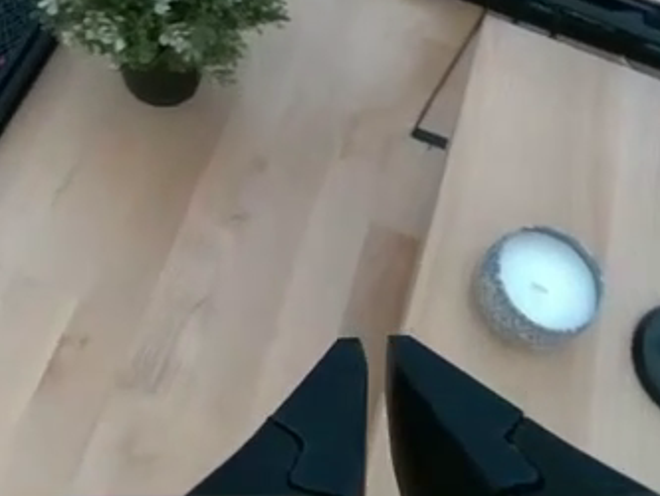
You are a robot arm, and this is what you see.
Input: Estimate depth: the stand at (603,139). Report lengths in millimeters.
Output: 413 mm.
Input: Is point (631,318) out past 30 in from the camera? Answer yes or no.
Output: No
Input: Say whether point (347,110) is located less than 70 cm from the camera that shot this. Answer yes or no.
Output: Yes
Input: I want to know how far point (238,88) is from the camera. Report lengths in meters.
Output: The depth is 0.559 m.
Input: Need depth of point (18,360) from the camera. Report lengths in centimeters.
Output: I'd say 42.9 cm.
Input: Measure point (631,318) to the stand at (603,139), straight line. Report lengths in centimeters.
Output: That's roughly 11.9 cm.
